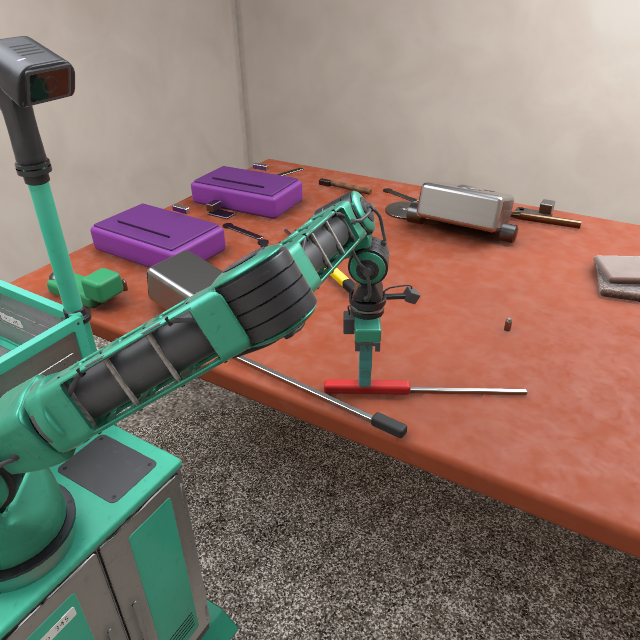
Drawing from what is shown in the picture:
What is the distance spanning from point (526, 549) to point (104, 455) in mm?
1316

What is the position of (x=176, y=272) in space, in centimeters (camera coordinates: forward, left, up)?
(140.2, 35.0, 11.6)

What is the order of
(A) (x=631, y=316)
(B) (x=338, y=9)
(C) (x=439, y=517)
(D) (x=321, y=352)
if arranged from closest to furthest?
1. (D) (x=321, y=352)
2. (A) (x=631, y=316)
3. (C) (x=439, y=517)
4. (B) (x=338, y=9)

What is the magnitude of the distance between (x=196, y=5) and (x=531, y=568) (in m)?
3.635

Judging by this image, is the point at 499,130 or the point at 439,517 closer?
the point at 439,517

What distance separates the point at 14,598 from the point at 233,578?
95.2cm

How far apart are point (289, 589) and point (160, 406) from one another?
3.165 feet

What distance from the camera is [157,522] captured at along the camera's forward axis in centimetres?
102.2

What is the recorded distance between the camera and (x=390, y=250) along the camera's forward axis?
175.8 centimetres

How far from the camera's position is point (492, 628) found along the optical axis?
1546 mm

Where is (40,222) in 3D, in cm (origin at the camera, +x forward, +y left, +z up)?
(94.0, 45.7, 15.9)

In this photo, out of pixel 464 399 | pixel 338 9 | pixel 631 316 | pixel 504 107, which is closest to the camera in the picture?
pixel 464 399

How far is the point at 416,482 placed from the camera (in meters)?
1.968

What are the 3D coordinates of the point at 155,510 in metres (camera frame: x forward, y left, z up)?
(1.008, 0.288, -0.334)

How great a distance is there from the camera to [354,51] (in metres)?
3.664

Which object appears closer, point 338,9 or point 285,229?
point 285,229

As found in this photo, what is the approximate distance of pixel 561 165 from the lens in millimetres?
3351

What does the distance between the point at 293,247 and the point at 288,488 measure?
1374 mm

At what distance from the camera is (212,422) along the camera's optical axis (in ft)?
7.323

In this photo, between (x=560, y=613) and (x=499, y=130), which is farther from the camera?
(x=499, y=130)

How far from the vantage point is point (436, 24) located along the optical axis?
3.335m

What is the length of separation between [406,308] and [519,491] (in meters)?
0.597

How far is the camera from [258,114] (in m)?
4.273
